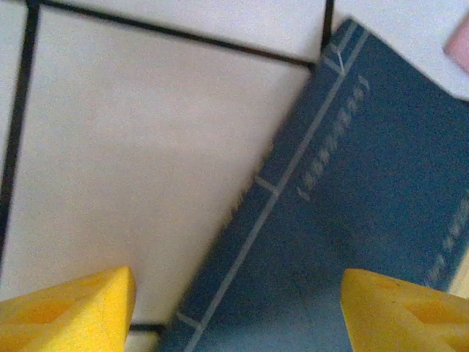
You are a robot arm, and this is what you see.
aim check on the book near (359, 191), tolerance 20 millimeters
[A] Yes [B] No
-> B
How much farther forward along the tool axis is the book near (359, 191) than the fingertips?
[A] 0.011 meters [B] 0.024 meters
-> B
